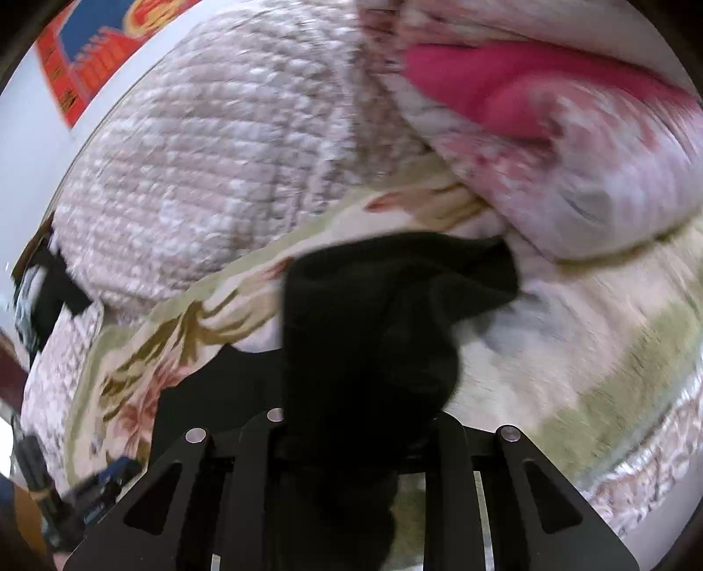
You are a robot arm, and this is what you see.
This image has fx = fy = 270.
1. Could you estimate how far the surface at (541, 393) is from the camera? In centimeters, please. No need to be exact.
13 centimeters.
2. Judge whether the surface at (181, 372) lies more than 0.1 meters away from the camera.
Yes.
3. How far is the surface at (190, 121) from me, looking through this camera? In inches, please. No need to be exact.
14 inches.
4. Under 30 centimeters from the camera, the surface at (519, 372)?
Yes.
